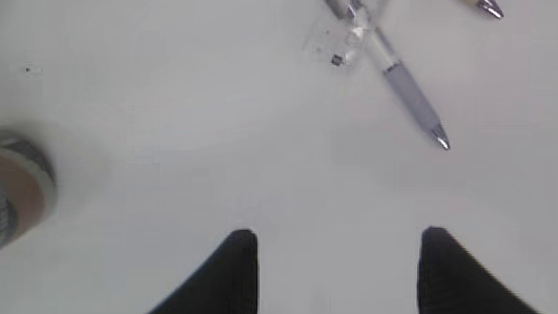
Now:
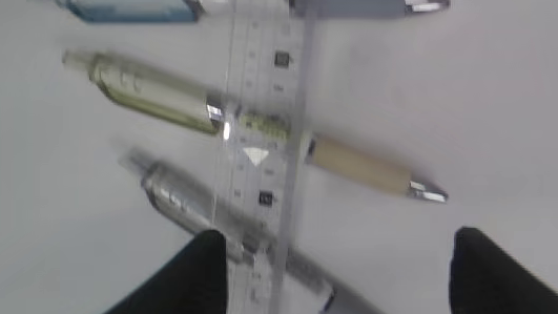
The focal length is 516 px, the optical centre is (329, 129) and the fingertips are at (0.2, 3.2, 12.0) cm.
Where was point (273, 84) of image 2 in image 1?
out of view
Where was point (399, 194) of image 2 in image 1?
[471, 5]
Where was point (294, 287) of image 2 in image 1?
[376, 44]
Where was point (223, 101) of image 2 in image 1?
out of view
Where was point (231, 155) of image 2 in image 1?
out of view
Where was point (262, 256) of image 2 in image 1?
[362, 14]
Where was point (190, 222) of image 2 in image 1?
out of view
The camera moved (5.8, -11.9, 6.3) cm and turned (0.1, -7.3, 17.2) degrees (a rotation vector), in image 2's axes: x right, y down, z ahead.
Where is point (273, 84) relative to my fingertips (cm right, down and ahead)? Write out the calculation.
In image 1: out of view, so can't triangulate
Depth by eye: about 19.4 cm
Right of the camera = (x - centre x) * depth / focal length = (273 - 329) * 19.4 / 516 = -2.1 cm
Down from the camera = (y - centre y) * depth / focal length = (84 - 129) * 19.4 / 516 = -1.7 cm
Offset = (right, down, depth) - fingertips = (-2.1, -1.7, 19.4) - (0.2, 3.2, 12.0) = (-2.3, -4.9, 7.4) cm
If I closed now, would that point be between the fingertips? no
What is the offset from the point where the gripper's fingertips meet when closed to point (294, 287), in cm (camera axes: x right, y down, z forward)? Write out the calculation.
In image 1: (376, 44)
Lens distortion: small
Without the rotation = (376, 44) rotated by (-0.1, 7.3, -17.2) degrees = (415, 23)
Parallax in y = 23 - 287 = -264 px
Pixels from centre = 23 - 129 = -106 px
Depth = (focal length * move down - pixels from centre * move ahead) / parallax = (516 * (-11.9) - (-106) * 6.3) / (-264) = (-6140.4 - (-667.8)) / (-264) = -5472.6 / (-264) = 20.7 cm
Right of the camera = (x - centre x) * depth / focal length = (294 - 329) * 20.7 / 516 = -1.4 cm
Down from the camera = (y - centre y) * depth / focal length = (287 - 129) * 20.7 / 516 = 6.3 cm
Offset = (right, down, depth) - fingertips = (-1.4, 6.3, 20.7) - (0.2, 3.2, 12.0) = (-1.6, 3.1, 8.7) cm
If I closed now, would that point be between the fingertips? no
